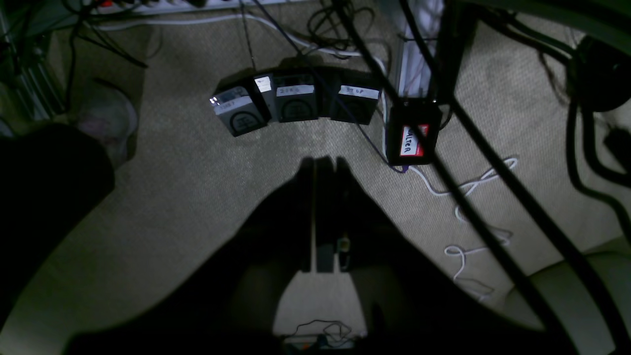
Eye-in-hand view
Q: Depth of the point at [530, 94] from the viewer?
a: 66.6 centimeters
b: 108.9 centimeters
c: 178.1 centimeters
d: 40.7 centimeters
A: d
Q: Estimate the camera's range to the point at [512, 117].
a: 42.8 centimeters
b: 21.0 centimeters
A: a
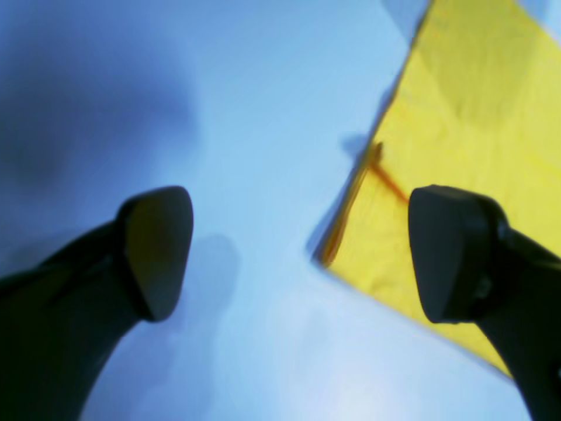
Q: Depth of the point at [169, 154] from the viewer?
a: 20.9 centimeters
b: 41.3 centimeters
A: a
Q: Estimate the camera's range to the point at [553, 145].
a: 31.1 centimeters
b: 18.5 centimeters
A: a
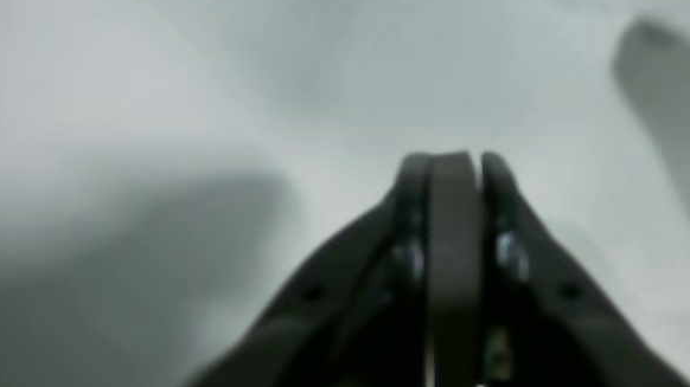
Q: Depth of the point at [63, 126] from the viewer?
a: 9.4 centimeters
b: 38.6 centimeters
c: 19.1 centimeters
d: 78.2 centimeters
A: c
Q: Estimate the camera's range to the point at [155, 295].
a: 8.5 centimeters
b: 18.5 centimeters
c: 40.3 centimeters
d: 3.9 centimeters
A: b
